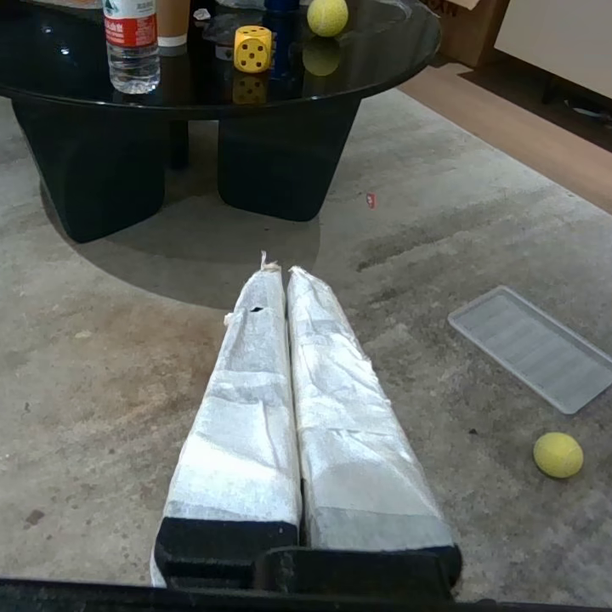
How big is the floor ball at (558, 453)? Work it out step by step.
Real span: about 6.8 cm
Endpoints: (558, 432), (558, 478)
Apparent span = 478 - 432 = 46 px
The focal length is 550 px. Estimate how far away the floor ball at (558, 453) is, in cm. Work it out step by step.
Distance = focal length * real span / apparent span = 550 * 6.8 / 46 = 81.3 cm
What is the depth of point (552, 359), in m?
0.994
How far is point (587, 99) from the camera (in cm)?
182.0
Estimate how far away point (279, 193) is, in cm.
122.7
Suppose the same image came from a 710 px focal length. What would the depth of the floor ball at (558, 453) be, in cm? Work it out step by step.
Distance = focal length * real span / apparent span = 710 * 6.8 / 46 = 105.0 cm
